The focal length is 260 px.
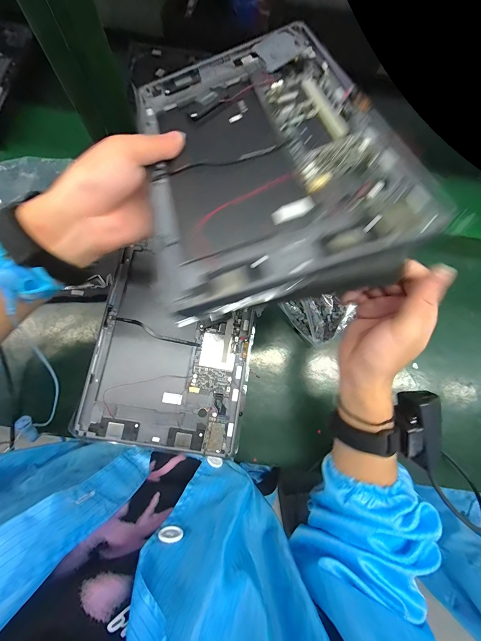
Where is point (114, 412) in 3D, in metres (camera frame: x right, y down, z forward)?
(-0.136, 0.099, 0.285)

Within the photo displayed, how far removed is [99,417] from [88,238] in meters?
0.19

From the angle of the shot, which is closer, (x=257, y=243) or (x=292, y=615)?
(x=257, y=243)

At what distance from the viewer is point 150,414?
289 mm

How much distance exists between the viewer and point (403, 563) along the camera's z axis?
0.779 ft

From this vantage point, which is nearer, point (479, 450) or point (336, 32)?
point (479, 450)

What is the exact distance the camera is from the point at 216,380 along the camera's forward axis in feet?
0.97

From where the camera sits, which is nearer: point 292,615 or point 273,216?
point 273,216

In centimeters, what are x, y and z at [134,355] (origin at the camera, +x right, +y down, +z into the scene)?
(-12.0, 3.9, 29.9)

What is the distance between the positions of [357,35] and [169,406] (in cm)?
68.0

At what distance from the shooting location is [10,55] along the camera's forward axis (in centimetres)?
45.8

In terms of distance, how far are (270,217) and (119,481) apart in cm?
26.5

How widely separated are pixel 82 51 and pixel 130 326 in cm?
25.6

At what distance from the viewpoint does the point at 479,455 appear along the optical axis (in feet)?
1.24

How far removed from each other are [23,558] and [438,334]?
519 millimetres

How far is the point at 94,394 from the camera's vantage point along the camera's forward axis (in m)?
0.28

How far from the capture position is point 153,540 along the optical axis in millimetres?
211

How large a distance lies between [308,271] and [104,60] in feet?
0.99

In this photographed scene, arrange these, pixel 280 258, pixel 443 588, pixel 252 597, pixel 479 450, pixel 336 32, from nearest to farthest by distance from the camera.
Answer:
pixel 280 258 → pixel 252 597 → pixel 479 450 → pixel 336 32 → pixel 443 588

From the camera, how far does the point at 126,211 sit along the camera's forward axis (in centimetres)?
20.4

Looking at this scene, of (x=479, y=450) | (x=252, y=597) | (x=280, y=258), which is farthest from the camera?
(x=479, y=450)

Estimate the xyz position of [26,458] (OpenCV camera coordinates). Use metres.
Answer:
(-0.216, 0.139, 0.266)

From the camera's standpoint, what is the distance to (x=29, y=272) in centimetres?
19.3
